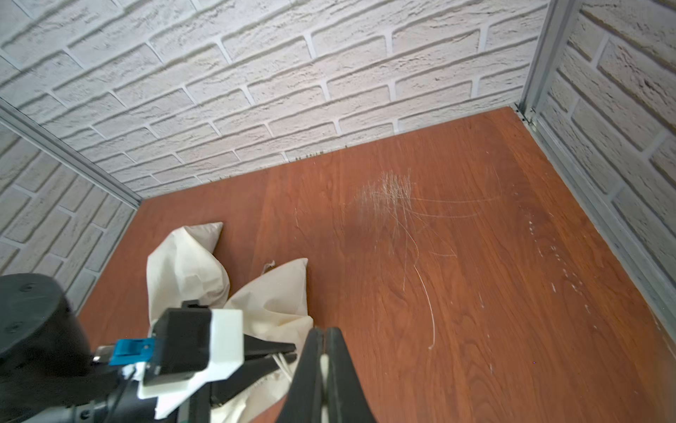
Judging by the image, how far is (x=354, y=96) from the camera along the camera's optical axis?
539 mm

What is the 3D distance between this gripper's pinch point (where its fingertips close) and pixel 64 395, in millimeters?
207

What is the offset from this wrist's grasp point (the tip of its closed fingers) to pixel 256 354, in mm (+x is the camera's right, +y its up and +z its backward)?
(-66, -78, -129)

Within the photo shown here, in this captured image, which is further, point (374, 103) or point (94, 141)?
point (94, 141)

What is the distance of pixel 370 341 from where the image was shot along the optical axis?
14.31 inches

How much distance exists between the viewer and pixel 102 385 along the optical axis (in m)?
0.173

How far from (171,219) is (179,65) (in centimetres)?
41.9

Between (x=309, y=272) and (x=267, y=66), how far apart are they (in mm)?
407

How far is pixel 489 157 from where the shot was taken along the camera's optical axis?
0.469m

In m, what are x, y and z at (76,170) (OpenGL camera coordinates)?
(-0.767, 0.107, -0.725)

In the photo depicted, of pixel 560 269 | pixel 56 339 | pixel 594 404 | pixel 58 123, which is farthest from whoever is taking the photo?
pixel 58 123

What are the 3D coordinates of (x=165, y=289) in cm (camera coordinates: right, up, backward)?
(-33.7, -16.0, -49.7)

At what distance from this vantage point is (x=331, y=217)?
0.519 meters

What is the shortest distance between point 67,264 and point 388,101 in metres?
0.972

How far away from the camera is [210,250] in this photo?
22.60 inches

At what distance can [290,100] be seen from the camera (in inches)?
21.72

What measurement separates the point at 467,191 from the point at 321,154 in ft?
1.198

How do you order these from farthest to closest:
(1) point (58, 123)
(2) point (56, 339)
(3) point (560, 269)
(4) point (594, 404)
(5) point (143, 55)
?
(1) point (58, 123)
(5) point (143, 55)
(3) point (560, 269)
(4) point (594, 404)
(2) point (56, 339)

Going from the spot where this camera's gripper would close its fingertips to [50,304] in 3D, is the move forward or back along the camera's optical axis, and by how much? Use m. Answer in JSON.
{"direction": "forward", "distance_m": 0.049}

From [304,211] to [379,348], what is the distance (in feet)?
1.005

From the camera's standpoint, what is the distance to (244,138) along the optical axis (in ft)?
2.077

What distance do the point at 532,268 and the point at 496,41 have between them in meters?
0.394

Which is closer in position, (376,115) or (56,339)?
(56,339)

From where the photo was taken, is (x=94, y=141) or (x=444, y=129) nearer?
(x=444, y=129)

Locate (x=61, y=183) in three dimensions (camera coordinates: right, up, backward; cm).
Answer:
(-78.3, 6.6, -69.9)

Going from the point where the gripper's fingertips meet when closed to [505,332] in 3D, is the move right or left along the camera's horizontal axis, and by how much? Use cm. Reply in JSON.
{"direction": "right", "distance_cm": 23.9}

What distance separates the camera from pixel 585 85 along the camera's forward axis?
387 millimetres
